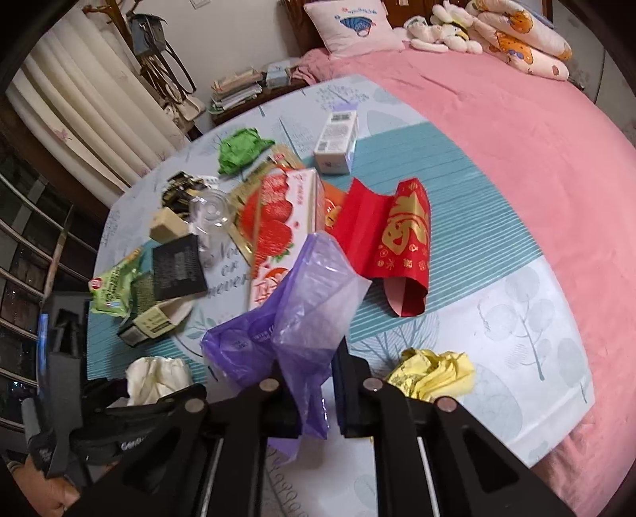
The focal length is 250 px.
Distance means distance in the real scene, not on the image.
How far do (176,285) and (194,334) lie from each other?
0.053m

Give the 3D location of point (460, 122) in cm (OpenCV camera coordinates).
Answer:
(34.0, -36.3, 43.0)

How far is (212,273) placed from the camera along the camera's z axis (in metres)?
0.245

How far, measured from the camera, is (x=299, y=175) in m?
0.197

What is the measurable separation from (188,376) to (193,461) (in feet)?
0.555

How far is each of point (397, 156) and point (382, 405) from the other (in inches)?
10.30

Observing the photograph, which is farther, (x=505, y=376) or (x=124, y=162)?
(x=124, y=162)

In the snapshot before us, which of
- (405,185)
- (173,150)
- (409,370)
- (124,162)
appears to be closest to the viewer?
(409,370)

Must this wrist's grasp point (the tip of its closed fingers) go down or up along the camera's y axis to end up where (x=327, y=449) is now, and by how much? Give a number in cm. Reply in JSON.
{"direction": "down", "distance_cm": 9.8}

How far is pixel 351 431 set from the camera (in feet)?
0.216

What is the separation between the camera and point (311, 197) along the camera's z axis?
191 mm

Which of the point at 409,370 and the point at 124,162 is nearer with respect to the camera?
the point at 409,370

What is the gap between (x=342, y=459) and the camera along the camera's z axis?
14.5 cm

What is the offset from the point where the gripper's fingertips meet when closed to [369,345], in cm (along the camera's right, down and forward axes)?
(3.8, 1.9, 4.8)

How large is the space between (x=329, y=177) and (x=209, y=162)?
22.3cm

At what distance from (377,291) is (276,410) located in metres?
0.140

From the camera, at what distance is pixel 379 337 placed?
0.584 feet

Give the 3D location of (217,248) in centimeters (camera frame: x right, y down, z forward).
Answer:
(-11.4, -2.8, 25.7)

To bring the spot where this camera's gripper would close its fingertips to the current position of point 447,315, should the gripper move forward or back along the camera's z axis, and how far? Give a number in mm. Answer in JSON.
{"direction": "forward", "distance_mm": 41}

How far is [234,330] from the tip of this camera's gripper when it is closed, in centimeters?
5.6

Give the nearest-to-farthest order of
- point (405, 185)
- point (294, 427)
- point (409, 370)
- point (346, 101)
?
point (294, 427) → point (409, 370) → point (405, 185) → point (346, 101)

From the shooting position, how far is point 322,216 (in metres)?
0.206

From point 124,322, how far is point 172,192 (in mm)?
169

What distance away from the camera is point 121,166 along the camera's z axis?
1.543 ft

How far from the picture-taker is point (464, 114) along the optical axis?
17.36 inches

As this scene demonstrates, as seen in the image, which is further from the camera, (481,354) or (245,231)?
(245,231)

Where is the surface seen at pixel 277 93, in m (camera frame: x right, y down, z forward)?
(-0.173, -0.757, 0.809)
